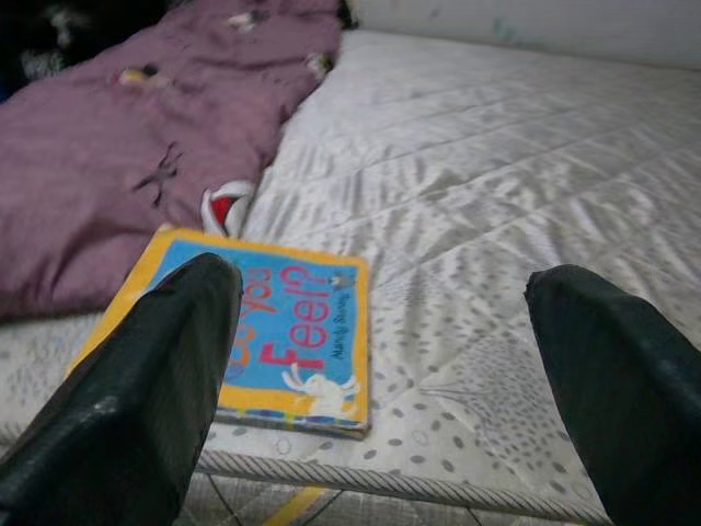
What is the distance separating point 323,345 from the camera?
12.44 inches

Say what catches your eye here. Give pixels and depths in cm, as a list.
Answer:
- book (274, 330): 31.9 cm

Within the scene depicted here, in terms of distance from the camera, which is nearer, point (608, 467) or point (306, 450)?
point (608, 467)

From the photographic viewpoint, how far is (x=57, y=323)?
32.0 cm

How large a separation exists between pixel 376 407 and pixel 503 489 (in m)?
0.086

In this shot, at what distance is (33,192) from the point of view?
34.2 centimetres

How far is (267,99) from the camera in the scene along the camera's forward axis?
25.64 inches

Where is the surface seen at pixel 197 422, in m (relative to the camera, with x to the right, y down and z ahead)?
(-0.027, 0.029, 0.078)

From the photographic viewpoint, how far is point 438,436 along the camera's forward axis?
10.77 inches

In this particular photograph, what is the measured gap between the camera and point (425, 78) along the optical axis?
36.84 inches

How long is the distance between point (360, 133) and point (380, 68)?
1.251 ft

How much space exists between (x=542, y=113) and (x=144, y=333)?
2.929 ft

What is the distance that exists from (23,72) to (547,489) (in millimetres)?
1378

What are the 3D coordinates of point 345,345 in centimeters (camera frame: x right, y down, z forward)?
(-0.4, 6.3, 31.9)

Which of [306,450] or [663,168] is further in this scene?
[663,168]

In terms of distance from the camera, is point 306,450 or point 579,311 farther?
point 306,450

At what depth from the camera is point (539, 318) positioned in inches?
3.83

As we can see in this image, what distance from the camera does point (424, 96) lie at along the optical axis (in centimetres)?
83.8
